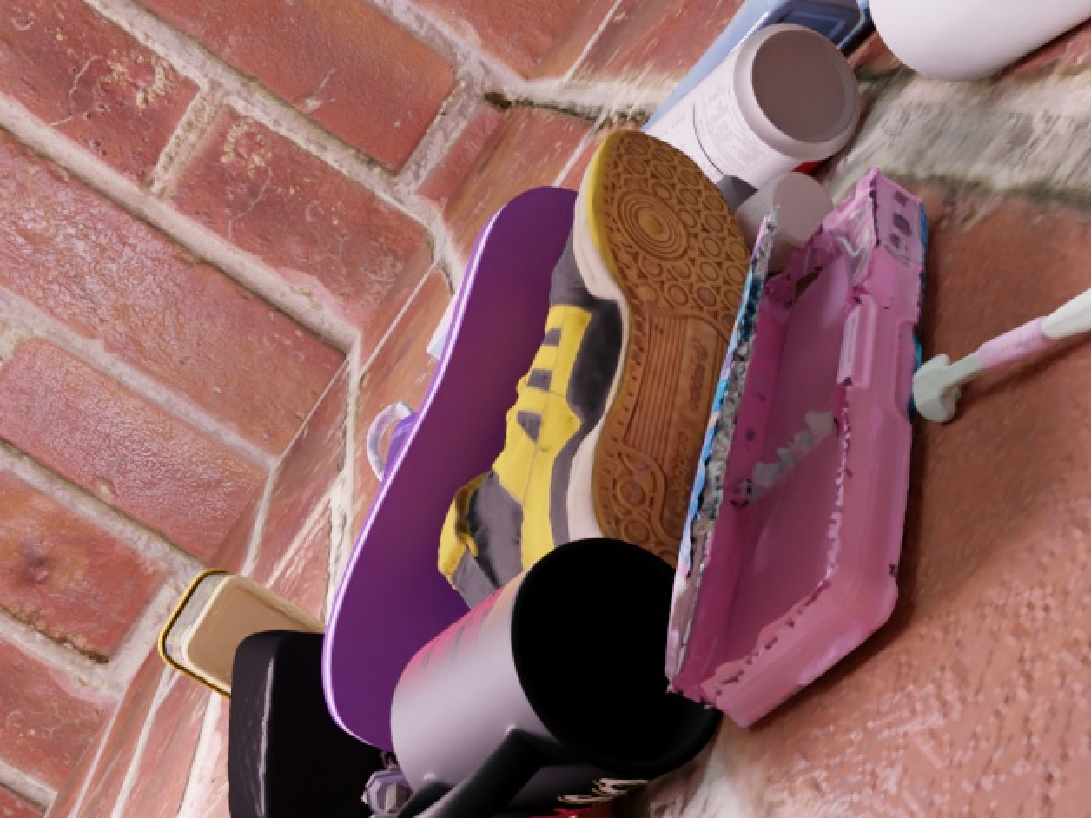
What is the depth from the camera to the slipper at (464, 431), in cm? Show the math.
Edges: (567, 188), (350, 733)
Real size parallel to the image plane ~ 27.6 cm
Apparent size = sqrt((567 - 350)**2 + (733 - 188)**2) = 587 px
Focal length ~ 1590 px
Distance = focal length * real size / apparent size = 1590 * 27.6 / 587 = 74.8 cm
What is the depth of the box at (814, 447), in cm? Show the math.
Edges: (828, 213), (764, 716)
Real size parallel to the image plane ~ 17.6 cm
Apparent size = sqrt((828 - 764)**2 + (716 - 213)**2) = 507 px
Distance = focal length * real size / apparent size = 1590 * 17.6 / 507 = 55.2 cm
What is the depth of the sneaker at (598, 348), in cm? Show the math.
Edges: (661, 139), (471, 605)
Real size parallel to the image plane ~ 21.4 cm
Apparent size = sqrt((661 - 471)**2 + (605 - 139)**2) = 503 px
Distance = focal length * real size / apparent size = 1590 * 21.4 / 503 = 67.6 cm
